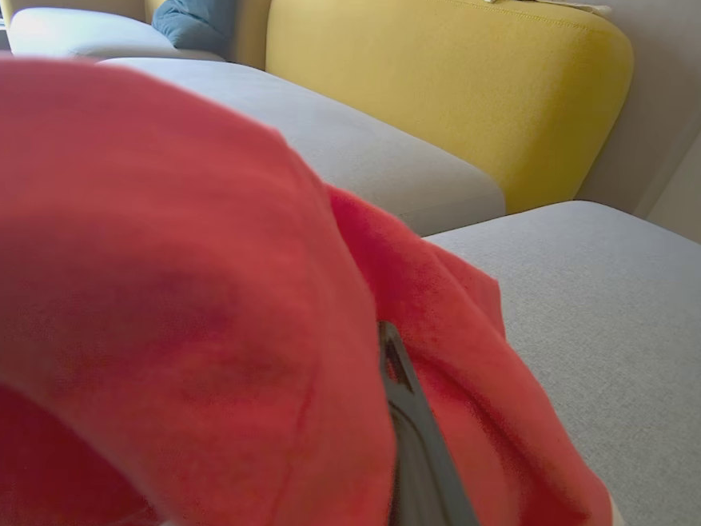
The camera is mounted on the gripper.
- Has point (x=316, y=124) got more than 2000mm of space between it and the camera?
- nope
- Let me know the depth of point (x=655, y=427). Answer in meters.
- It's 0.275m away.
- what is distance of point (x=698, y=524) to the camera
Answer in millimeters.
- I'd estimate 215mm.
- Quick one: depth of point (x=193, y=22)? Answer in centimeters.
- It's 135.0cm away.
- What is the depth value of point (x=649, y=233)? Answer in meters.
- Its depth is about 0.638m.
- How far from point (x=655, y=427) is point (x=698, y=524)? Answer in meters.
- 0.071m
